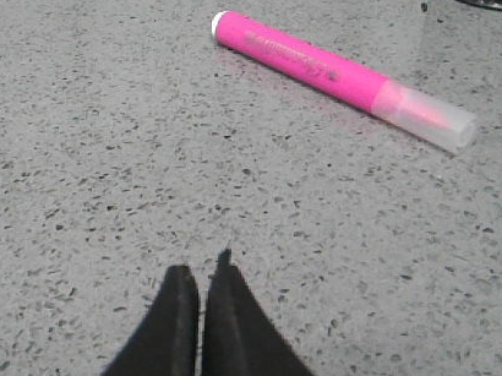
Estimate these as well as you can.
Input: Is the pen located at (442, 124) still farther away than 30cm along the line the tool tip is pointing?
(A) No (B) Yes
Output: A
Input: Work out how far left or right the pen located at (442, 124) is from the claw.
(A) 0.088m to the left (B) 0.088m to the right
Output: B
